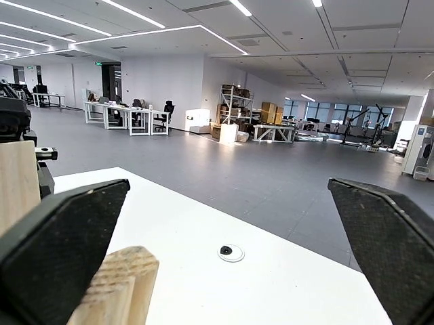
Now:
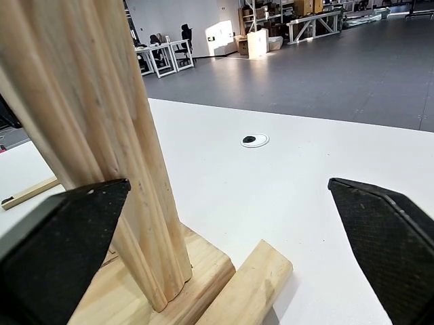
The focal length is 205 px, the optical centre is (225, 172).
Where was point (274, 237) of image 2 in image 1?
out of view
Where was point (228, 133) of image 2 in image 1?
[206, 236]
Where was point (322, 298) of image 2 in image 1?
out of view
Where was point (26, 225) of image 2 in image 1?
on the gripper
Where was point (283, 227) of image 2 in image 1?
out of view
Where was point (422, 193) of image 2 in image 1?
out of view
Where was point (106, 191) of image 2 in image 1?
on the gripper
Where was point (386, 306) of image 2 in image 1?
on the gripper
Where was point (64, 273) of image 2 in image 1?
on the gripper
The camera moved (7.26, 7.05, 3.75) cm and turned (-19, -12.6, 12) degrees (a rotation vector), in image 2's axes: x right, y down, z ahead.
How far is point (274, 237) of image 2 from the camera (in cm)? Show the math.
In image 1: out of view, so can't triangulate
Estimated depth ~ 22.9 cm
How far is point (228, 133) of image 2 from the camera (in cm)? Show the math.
In image 1: (206, 236)
Lens distortion: small
Without the rotation = (206, 236) rotated by (19, 12.6, -12) degrees = (257, 164)
Disparity in y = 164 - 133 = 31 px
Pixels from centre = 164 - 172 = -8 px
Depth = (focal length * move down - pixels from centre * move ahead) / disparity = (205 * 7.05 - (-8) * 3.75) / 31 = (1445.25 - (-30)) / 31 = 1475.25 / 31 = 47.6 cm
